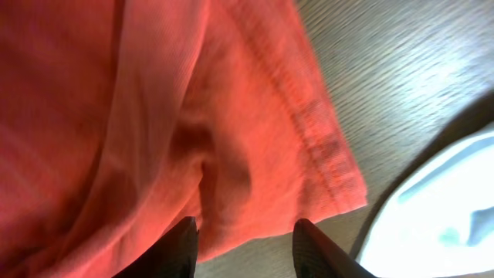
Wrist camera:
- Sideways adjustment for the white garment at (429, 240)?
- 11.9 cm right
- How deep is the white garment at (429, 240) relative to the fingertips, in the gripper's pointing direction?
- about 4.8 cm
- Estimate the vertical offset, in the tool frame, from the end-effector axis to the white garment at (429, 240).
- 5.6 cm down
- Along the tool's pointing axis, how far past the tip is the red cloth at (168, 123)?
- about 5.0 cm
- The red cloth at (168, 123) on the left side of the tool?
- yes
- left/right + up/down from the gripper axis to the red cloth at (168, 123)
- 4.0 cm left; 2.4 cm up
